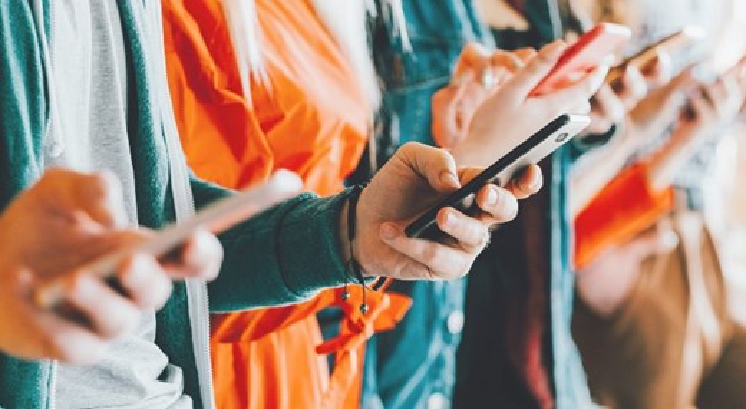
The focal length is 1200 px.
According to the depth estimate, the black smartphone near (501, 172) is 78.5 centimetres from the camera.
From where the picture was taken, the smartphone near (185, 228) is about 55.3 centimetres away.
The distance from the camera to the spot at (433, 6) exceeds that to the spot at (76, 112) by 45.8 centimetres.
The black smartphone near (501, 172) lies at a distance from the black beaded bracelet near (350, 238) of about 13.2 centimetres.
